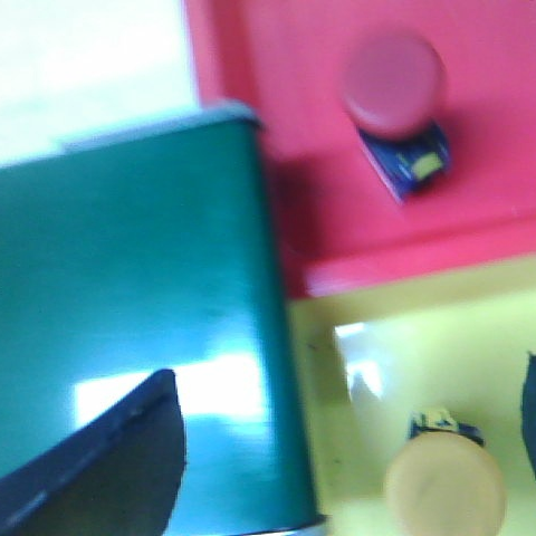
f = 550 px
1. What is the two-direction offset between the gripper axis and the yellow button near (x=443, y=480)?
1.1 in right, 2.2 in down
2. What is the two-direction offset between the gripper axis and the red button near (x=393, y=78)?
0.5 in right, 2.4 in up
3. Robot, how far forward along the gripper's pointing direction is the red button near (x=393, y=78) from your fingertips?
approximately 4.0 in
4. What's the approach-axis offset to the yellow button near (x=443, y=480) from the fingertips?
approximately 1.6 in
